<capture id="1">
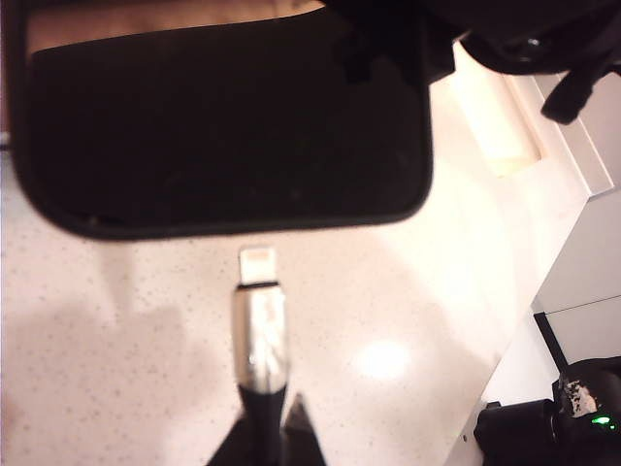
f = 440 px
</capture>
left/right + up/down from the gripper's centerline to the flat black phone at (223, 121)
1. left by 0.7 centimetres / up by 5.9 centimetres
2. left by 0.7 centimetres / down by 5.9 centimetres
1.
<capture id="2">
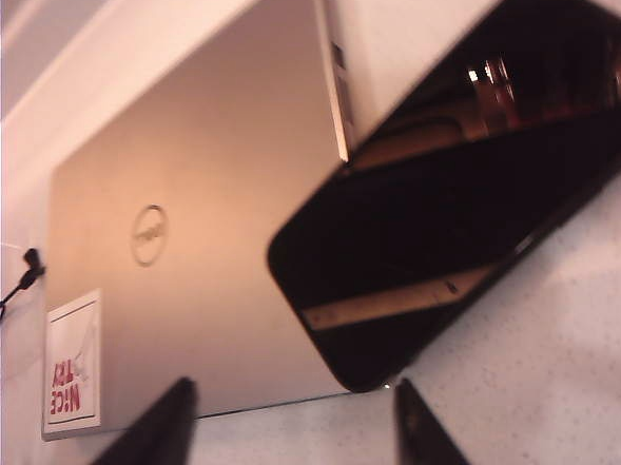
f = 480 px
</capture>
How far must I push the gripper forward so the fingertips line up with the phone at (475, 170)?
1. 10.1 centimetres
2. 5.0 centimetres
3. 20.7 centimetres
1.
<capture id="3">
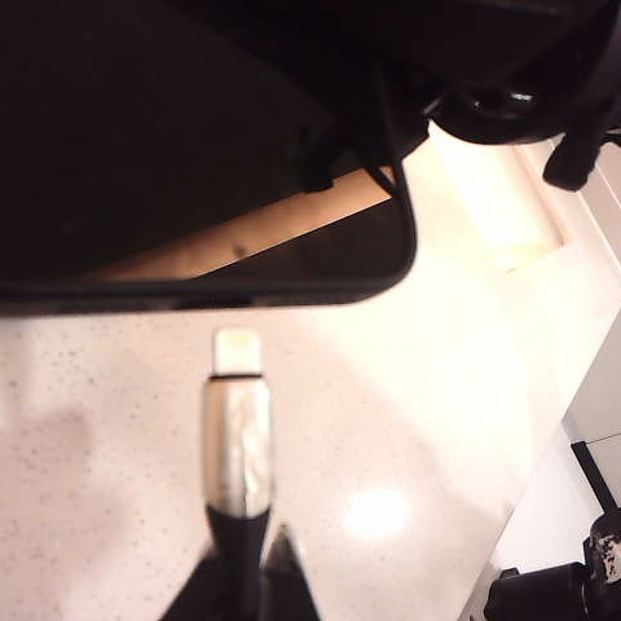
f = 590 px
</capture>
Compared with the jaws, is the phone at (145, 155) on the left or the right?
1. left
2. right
1.
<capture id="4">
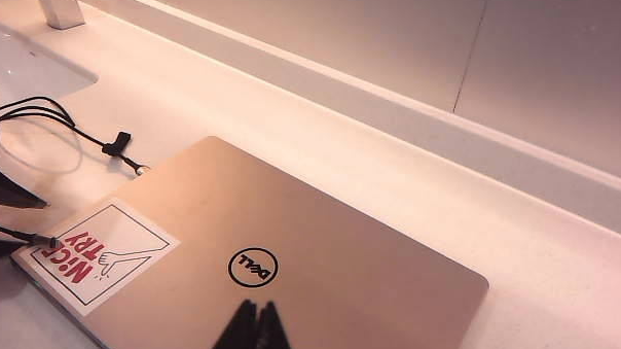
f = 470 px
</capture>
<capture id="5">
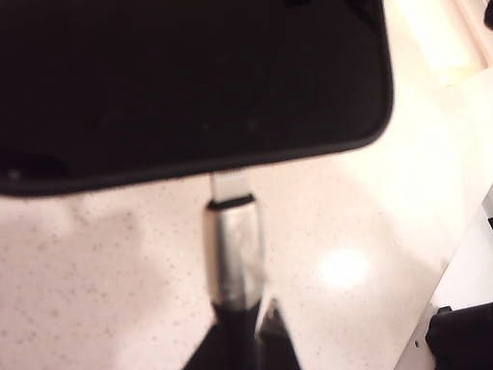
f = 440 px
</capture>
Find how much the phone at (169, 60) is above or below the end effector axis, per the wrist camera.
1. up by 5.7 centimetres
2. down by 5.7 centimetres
1.
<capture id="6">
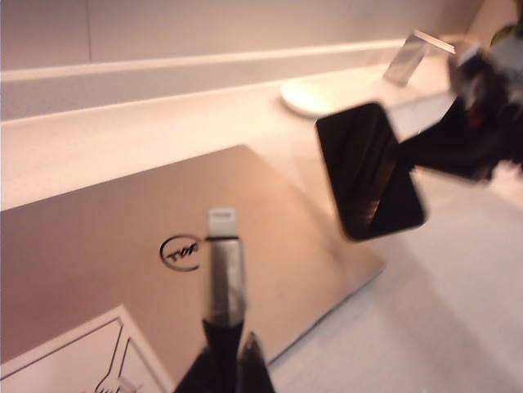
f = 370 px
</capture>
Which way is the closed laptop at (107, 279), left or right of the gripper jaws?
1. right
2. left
2.
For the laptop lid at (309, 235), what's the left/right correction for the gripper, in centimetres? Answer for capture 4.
right by 0.8 centimetres
